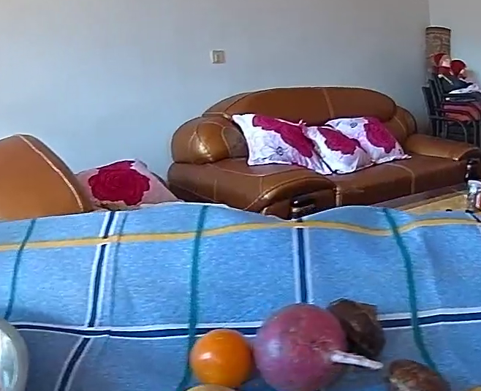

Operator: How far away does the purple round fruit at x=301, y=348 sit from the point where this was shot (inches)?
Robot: 8.8
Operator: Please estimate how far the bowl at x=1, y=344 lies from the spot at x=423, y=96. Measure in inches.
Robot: 175.0
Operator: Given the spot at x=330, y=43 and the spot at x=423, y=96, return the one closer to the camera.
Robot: spot at x=330, y=43
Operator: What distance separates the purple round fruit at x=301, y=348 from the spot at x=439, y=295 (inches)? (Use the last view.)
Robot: 5.4
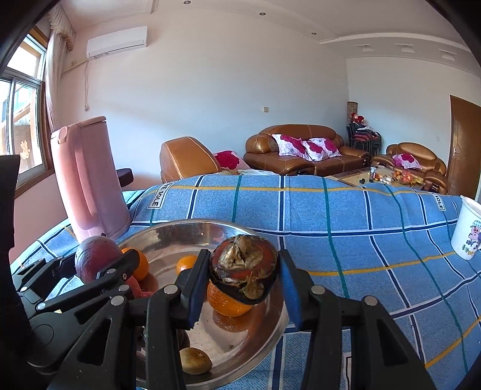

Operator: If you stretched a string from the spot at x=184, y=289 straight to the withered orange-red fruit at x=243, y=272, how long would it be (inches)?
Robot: 1.4
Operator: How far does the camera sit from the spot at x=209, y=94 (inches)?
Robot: 83.6
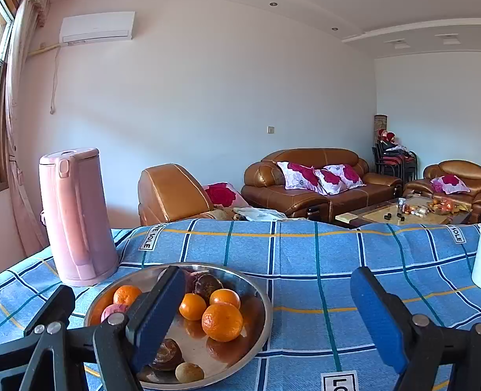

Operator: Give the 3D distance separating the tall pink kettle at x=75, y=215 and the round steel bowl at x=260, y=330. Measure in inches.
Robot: 11.3
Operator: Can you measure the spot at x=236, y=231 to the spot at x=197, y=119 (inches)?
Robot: 91.2
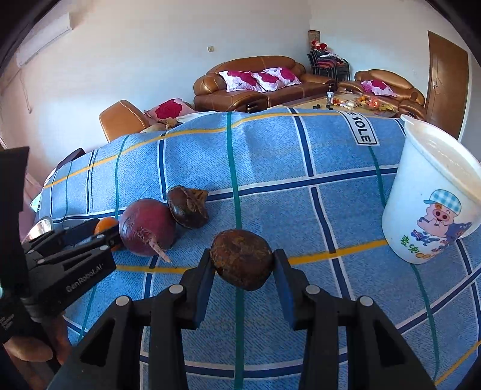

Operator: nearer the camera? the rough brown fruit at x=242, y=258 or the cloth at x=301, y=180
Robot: rough brown fruit
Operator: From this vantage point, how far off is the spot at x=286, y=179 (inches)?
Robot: 7.0
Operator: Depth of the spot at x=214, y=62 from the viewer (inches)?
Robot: 78.9
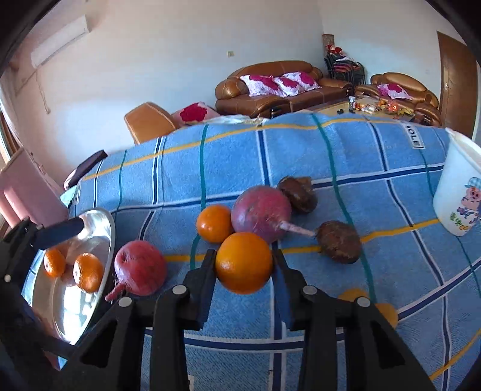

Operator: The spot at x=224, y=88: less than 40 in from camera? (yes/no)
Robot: no
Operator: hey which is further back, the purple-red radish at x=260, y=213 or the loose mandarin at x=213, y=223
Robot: loose mandarin
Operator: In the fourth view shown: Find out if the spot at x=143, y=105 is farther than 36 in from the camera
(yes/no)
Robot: yes
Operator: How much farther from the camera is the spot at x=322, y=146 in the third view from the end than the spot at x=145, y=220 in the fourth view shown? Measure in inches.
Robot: 128.8
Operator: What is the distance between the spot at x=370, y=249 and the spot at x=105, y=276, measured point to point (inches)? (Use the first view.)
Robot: 8.0
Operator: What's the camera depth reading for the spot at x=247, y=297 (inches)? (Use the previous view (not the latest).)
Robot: 4.7
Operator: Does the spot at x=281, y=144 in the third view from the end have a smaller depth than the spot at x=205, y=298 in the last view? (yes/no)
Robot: no
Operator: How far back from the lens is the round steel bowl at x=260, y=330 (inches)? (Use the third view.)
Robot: 9.1
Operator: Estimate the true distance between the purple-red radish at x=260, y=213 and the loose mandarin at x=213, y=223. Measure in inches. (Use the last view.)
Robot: 1.8
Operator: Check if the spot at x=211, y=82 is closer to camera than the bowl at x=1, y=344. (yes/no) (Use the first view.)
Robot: no
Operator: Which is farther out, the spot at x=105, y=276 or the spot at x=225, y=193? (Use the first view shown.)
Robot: spot at x=225, y=193
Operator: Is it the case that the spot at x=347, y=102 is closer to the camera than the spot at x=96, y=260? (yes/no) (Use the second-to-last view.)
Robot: no
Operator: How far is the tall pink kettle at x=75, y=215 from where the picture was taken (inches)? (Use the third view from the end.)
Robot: 11.2
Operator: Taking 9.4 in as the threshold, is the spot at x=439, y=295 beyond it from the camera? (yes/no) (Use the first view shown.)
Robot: yes
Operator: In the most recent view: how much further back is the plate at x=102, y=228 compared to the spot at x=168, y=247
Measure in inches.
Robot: 1.3
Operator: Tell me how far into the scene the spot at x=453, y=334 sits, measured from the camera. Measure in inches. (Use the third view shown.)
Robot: 2.1
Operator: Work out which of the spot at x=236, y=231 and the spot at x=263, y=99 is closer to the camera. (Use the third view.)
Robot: spot at x=236, y=231
